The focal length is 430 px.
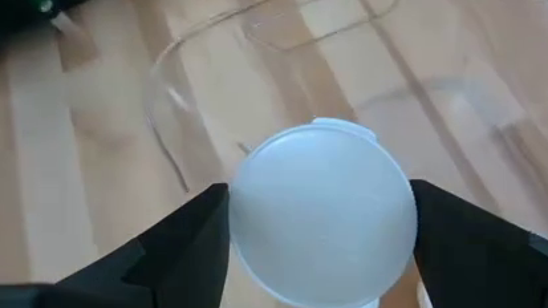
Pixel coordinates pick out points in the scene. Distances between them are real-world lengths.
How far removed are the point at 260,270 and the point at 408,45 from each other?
205 millimetres

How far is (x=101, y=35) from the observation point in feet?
1.055

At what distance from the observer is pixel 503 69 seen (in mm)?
246

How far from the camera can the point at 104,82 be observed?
0.306 meters

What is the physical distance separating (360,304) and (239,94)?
0.644 feet

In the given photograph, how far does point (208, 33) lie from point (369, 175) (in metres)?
0.231

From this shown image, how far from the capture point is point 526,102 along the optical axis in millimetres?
237

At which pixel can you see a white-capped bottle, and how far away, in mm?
(321, 214), 101 mm

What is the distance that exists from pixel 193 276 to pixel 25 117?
0.291 meters

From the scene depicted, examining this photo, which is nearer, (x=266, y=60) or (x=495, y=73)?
(x=495, y=73)

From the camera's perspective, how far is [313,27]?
28.3 cm

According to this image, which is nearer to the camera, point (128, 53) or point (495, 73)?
point (495, 73)

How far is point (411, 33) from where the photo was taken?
266mm

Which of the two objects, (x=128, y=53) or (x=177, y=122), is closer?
(x=177, y=122)

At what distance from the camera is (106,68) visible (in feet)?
1.015

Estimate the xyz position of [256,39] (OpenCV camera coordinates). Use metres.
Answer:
(-0.012, -0.079, 0.290)

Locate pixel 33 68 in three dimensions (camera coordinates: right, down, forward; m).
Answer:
(-0.184, -0.066, 0.326)

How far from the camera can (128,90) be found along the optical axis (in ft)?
0.980
